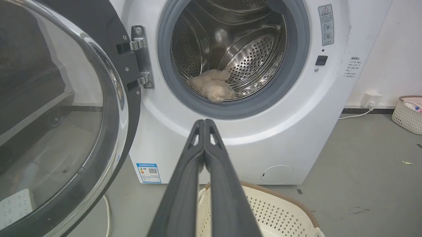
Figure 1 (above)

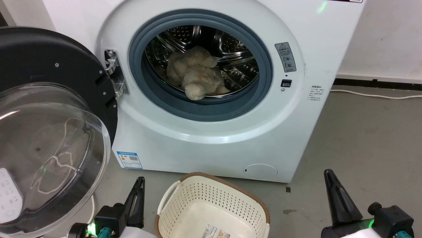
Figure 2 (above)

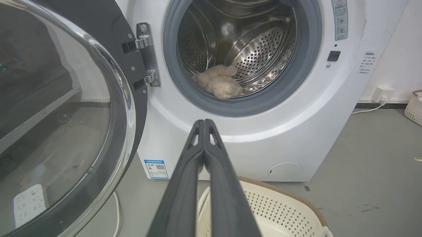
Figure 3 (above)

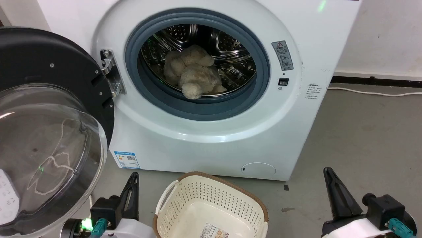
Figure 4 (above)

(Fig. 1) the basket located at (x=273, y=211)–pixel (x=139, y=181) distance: 46.5 cm
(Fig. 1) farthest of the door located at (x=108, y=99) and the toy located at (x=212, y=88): the toy
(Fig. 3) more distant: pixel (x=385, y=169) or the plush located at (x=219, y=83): pixel (x=385, y=169)
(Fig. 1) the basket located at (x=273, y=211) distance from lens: 46.4 cm
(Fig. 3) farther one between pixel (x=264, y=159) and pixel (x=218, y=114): pixel (x=264, y=159)
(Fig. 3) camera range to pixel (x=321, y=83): 38.2 cm
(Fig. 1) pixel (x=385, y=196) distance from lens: 57.2 cm
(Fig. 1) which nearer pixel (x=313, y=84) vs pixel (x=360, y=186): pixel (x=313, y=84)
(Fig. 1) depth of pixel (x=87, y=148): 28.3 cm
